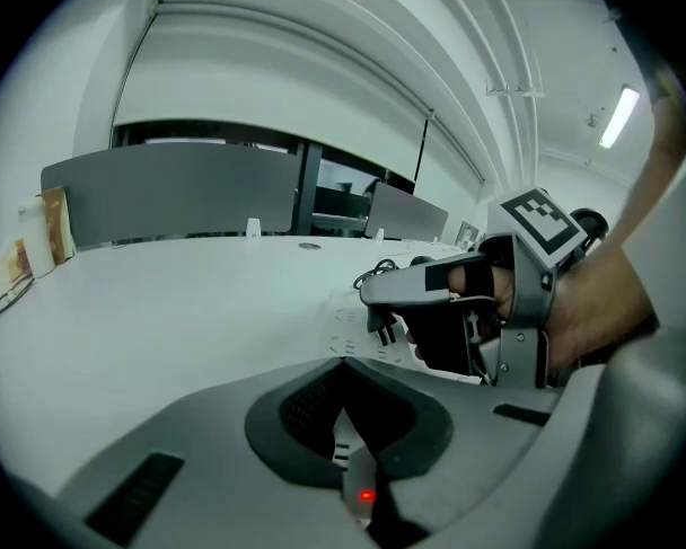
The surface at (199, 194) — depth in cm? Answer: 33.4
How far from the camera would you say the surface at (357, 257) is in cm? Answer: 48.3
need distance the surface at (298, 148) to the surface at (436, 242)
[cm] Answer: 107.1
